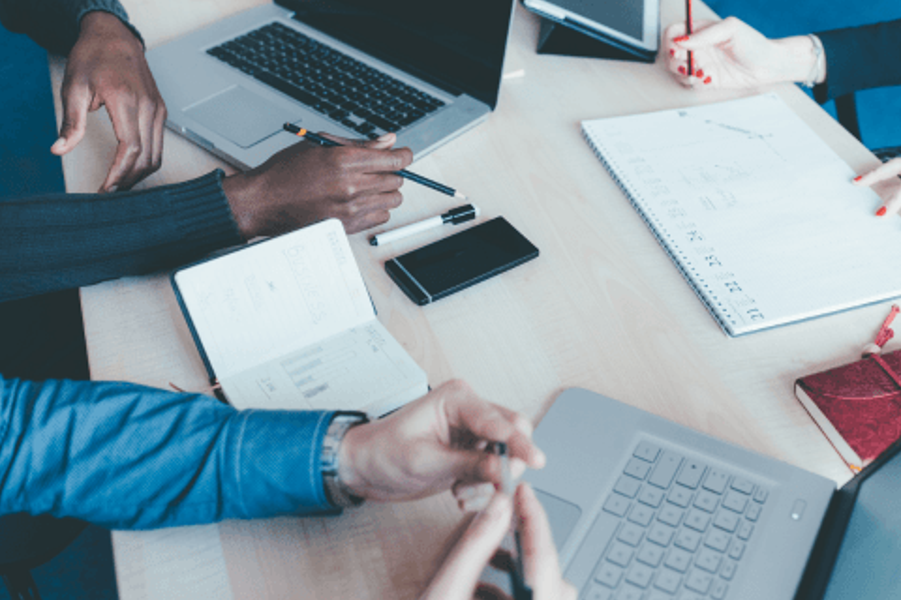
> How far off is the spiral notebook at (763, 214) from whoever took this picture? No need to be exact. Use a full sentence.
From the viewpoint of this photo, the spiral notebook at (763, 214) is 75 cm away.
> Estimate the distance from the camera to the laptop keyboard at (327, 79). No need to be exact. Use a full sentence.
The laptop keyboard at (327, 79) sits 86 cm from the camera.
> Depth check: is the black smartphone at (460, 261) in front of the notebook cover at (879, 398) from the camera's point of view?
No
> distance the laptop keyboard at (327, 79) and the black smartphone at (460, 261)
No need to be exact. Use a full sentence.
Measured point to point, the laptop keyboard at (327, 79) and the black smartphone at (460, 261) are 31 cm apart.
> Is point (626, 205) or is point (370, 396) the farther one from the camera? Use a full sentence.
Of point (626, 205) and point (370, 396), the one farther from the camera is point (626, 205).
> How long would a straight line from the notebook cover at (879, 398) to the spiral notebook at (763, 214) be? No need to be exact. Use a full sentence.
The real-world distance between the notebook cover at (879, 398) and the spiral notebook at (763, 214) is approximately 22 cm.
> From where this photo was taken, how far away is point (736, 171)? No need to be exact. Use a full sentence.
The picture puts point (736, 171) at a depth of 79 cm.
